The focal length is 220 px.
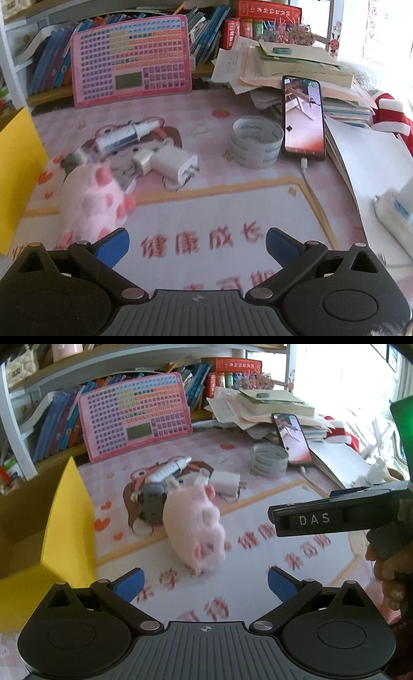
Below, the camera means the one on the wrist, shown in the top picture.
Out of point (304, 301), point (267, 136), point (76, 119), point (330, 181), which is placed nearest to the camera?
point (304, 301)

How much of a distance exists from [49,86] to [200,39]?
0.488 metres

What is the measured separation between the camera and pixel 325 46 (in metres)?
0.499

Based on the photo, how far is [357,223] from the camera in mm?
243

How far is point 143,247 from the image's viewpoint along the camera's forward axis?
8.84 inches

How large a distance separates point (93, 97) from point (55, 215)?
0.356 m

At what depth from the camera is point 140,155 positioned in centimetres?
30.1

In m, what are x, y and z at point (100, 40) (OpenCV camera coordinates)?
(-0.265, -0.334, 0.448)

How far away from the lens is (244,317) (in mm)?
44

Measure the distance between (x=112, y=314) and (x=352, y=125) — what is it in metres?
0.552

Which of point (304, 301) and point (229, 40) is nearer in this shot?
point (304, 301)

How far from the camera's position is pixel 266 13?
20.40 inches

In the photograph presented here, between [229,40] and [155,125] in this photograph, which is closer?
[155,125]

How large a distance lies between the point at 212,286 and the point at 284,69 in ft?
1.266

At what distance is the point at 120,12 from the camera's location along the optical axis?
0.453 m

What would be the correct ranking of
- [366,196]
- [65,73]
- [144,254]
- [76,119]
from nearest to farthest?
[144,254], [366,196], [76,119], [65,73]

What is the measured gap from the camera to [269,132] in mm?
351

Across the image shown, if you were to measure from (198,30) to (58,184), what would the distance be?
1.687ft

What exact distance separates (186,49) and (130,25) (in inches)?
6.42

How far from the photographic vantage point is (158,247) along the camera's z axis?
226mm

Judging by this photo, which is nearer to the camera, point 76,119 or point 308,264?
point 308,264

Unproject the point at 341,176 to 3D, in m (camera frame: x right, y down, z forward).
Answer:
(0.221, 0.011, 0.311)

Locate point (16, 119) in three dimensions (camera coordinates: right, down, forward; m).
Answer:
(-0.296, -0.082, 0.241)
